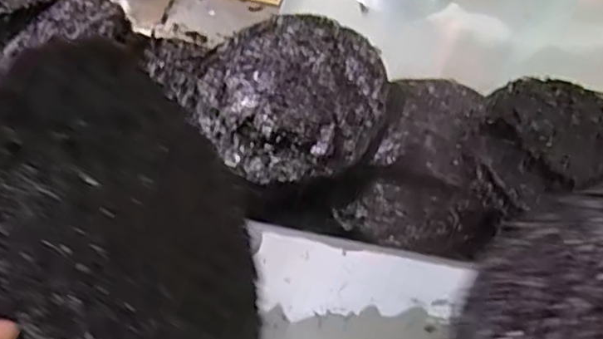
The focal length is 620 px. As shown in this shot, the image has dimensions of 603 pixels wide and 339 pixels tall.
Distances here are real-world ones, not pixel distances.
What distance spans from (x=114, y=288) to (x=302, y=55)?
0.422 m

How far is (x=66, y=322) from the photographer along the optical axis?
243 millimetres

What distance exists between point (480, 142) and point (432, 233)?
96 mm

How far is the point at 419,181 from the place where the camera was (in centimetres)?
58.2

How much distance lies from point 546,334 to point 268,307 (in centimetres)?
20.9

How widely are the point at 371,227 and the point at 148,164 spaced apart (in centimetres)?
30.3

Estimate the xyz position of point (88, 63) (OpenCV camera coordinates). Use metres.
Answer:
(-0.101, -0.050, 0.291)

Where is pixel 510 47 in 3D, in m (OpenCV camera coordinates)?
(0.307, -0.179, 0.912)

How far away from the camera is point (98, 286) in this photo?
0.851 feet

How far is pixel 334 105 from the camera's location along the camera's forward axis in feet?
1.990

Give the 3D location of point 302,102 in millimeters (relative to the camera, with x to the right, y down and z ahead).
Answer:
(1, -65, 601)

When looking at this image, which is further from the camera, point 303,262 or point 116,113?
point 303,262

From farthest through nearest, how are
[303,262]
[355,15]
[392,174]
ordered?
[355,15], [392,174], [303,262]

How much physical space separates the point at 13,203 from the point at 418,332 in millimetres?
317

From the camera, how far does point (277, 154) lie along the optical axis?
0.583 metres

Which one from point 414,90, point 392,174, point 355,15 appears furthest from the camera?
point 355,15

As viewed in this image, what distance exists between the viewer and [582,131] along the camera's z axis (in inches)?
23.53

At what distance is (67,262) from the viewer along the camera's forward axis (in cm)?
24.9

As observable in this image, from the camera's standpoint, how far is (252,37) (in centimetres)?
66.4

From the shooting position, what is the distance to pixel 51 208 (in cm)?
25.1

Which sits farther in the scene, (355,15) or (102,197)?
(355,15)

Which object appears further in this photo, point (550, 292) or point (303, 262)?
point (303, 262)

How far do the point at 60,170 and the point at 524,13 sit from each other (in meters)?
0.921
